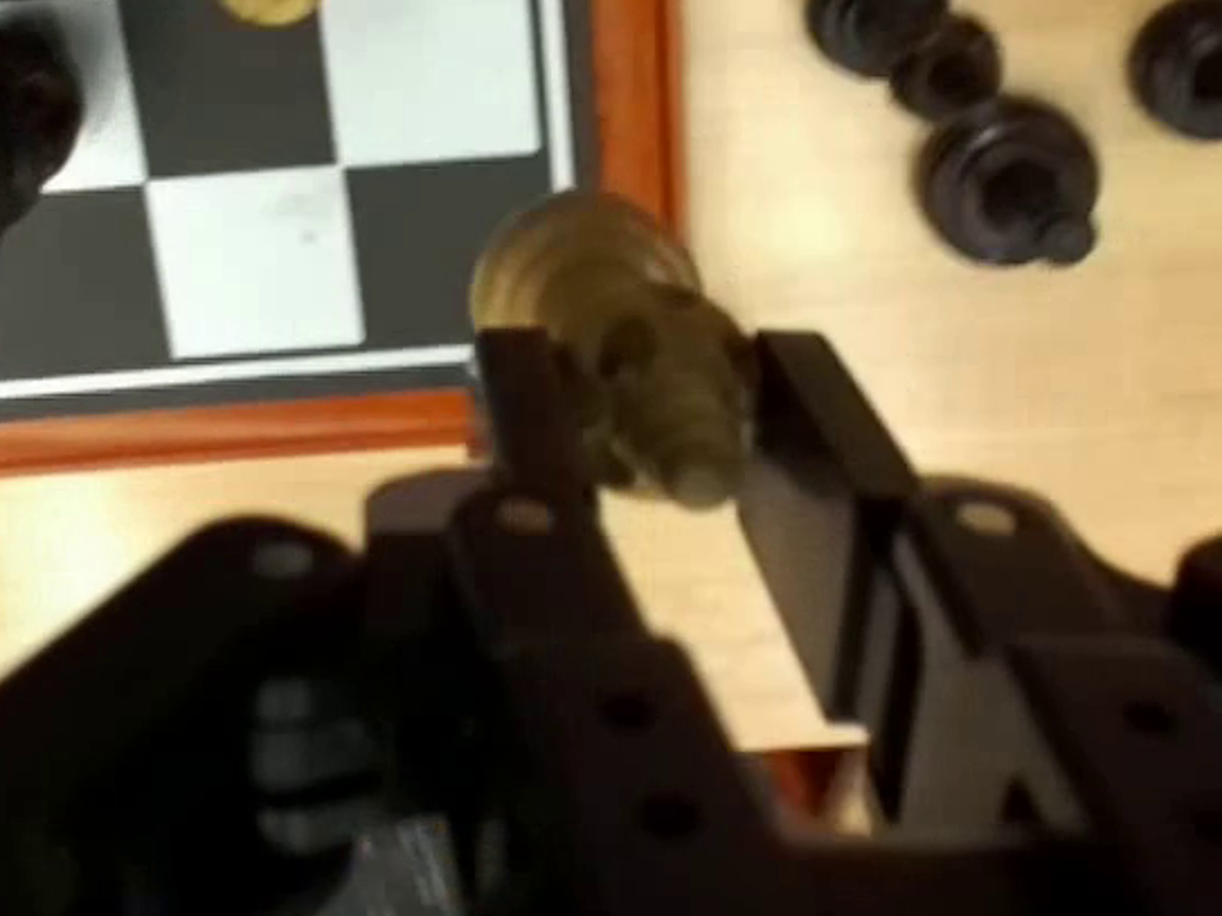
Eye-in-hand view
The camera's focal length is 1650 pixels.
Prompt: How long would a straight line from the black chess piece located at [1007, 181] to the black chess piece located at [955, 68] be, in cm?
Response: 2.5

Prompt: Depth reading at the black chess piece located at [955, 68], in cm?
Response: 32.8

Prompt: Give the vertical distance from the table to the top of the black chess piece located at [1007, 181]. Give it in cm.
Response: 3.4

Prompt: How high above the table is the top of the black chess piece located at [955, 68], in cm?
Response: 1.8

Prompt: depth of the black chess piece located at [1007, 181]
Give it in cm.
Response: 33.2

